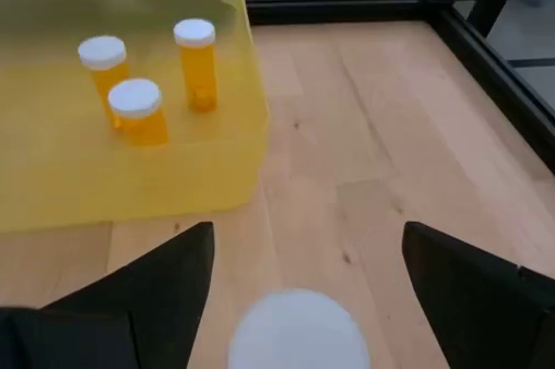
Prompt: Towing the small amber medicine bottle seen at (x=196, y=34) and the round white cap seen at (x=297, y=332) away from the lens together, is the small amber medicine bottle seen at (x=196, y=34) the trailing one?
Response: no

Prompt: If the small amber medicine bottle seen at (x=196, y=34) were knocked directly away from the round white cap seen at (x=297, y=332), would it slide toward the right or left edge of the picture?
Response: left

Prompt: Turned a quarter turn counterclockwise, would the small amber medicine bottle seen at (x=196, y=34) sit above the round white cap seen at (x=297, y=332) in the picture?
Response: no

